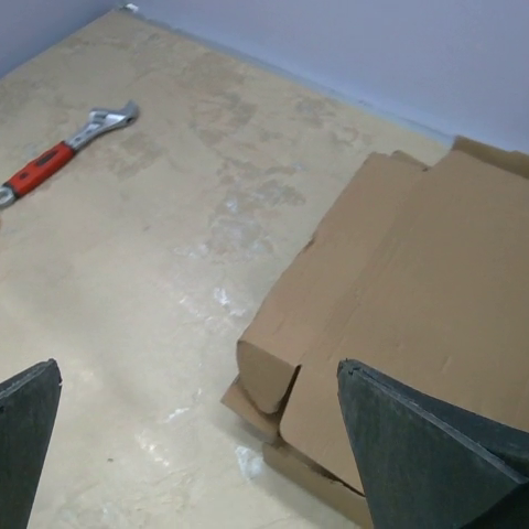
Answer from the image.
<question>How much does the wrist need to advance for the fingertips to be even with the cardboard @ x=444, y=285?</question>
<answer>193 mm from the fingertips.</answer>
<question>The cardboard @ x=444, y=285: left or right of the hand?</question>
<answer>I'd say right.</answer>
